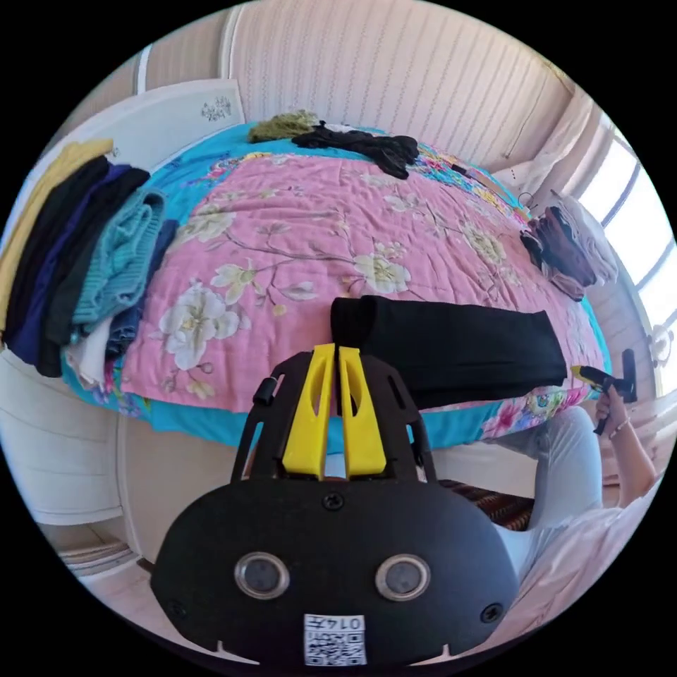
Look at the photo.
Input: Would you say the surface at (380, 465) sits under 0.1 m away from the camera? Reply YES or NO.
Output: YES
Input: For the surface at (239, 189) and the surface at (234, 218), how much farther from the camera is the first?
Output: 0.055 m
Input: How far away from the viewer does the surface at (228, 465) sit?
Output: 0.640 m
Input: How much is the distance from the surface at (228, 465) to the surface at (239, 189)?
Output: 0.937 m
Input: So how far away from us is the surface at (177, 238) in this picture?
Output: 0.285 m
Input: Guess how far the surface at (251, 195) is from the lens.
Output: 0.362 m
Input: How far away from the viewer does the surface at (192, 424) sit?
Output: 0.236 m
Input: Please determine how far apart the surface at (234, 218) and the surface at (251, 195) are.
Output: 0.105 m
